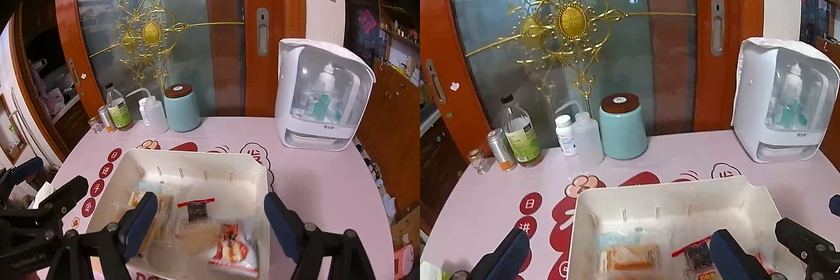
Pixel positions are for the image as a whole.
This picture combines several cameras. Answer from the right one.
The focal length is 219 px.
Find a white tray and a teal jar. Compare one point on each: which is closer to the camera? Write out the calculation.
White tray: at (672, 185), depth: about 33.5 cm
Teal jar: at (623, 127), depth: about 46.8 cm
Depths: 33.5 < 46.8
Closer to the camera: white tray
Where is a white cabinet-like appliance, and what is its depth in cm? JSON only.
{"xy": [785, 99], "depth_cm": 36.3}
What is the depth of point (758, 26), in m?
0.38
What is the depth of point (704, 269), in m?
0.29
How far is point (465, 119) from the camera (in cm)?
53.1
